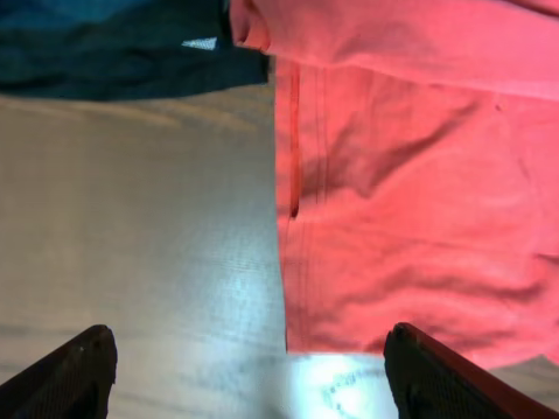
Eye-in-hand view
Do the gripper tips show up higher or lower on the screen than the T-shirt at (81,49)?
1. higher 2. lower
2
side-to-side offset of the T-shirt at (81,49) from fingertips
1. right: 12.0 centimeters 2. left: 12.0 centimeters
2
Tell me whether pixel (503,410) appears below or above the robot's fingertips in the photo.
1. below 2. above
1
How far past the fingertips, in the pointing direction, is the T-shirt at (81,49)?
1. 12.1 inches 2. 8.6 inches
2
